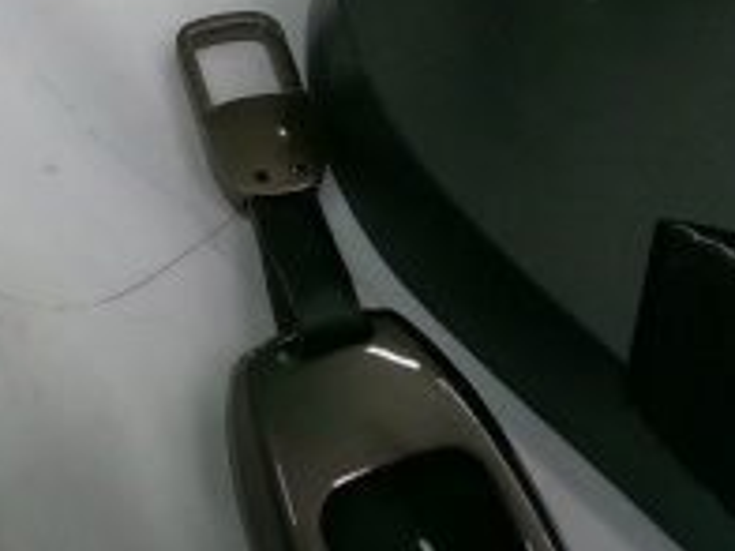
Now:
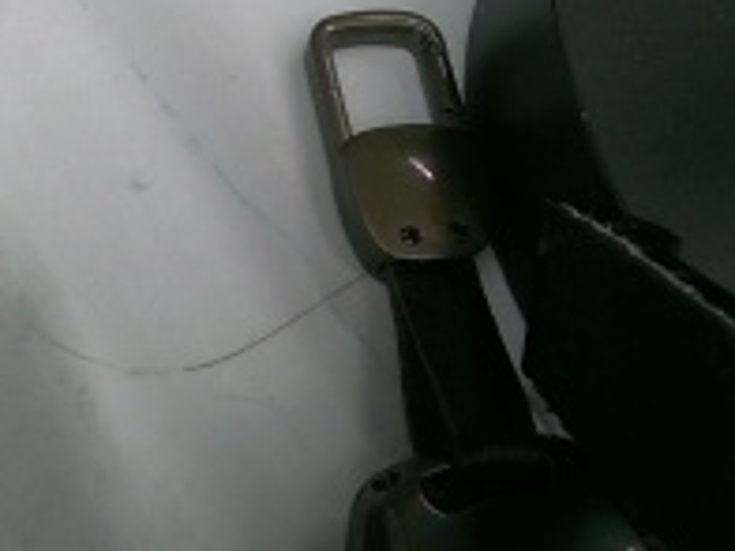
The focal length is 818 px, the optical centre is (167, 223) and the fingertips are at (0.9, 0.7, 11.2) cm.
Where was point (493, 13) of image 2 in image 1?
[317, 5]
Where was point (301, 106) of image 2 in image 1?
[176, 93]
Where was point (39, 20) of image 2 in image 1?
out of view
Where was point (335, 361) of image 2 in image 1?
[217, 283]
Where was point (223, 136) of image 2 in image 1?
[115, 123]
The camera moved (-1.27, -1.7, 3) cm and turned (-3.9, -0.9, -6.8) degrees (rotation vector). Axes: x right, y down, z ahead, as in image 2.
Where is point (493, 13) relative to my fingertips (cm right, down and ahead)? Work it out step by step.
In image 1: (317, 5)
Lens distortion: small
Corrected for the turn = (317, 5) rotated by (3.9, 0.9, 6.8) degrees = (362, -36)
Parallax in x = 362 - 493 = -131 px
Pixels from centre = 362 - 167 = 195 px
Depth = (focal length × move right - pixels from centre × move ahead) / parallax = (818 × (-1.27) - 195 × 3) / (-131) = (-1038.86 - 585) / (-131) = -1623.86 / (-131) = 12.4 cm
Right of the camera = (x - centre x) × depth / focal length = (493 - 167) × 12.4 / 818 = 4.9 cm
Down from the camera = (y - centre y) × depth / focal length = (13 - 223) × 12.4 / 818 = -3.2 cm
From the fingertips = (right, down, depth) - fingertips = (4.9, -3.2, 12.4) - (0.9, 0.7, 11.2) = (4.0, -3.9, 1.2) cm
If I closed now, would that point be between the fingertips? no
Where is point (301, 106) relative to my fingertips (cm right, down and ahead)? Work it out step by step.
In image 1: (176, 93)
Lens distortion: small
Corrected for the turn = (176, 93) rotated by (3.9, 0.9, 6.8) degrees = (208, 38)
Parallax in x = 208 - 301 = -93 px
Pixels from centre = 208 - 167 = 41 px
Depth = (focal length × move right - pixels from centre × move ahead) / parallax = (818 × (-1.27) - 41 × 3) / (-93) = (-1038.86 - 123) / (-93) = -1161.86 / (-93) = 12.5 cm
Right of the camera = (x - centre x) × depth / focal length = (301 - 167) × 12.5 / 818 = 2.0 cm
Down from the camera = (y - centre y) × depth / focal length = (106 - 223) × 12.5 / 818 = -1.8 cm
From the fingertips = (right, down, depth) - fingertips = (2.0, -1.8, 12.5) - (0.9, 0.7, 11.2) = (1.1, -2.5, 1.3) cm
If I closed now, would that point be between the fingertips? no
